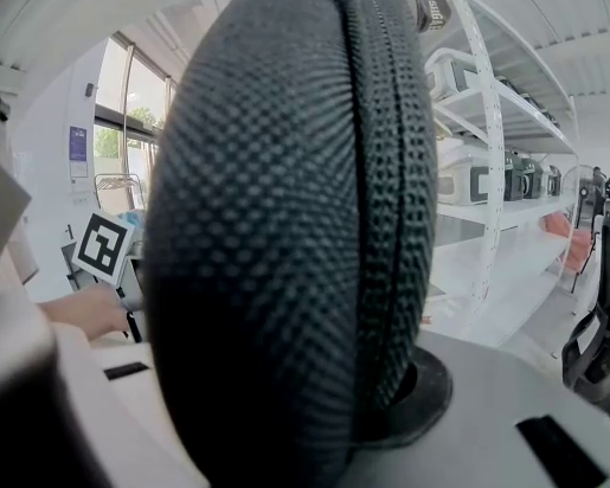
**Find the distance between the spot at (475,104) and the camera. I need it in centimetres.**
Approx. 37.1 centimeters.

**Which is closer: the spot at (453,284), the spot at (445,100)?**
The spot at (445,100).

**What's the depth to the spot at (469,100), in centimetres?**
Approx. 35.4 centimeters.

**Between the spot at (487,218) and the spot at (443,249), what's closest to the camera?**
The spot at (487,218).

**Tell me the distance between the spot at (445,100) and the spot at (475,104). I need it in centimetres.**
Approx. 12.0 centimeters.

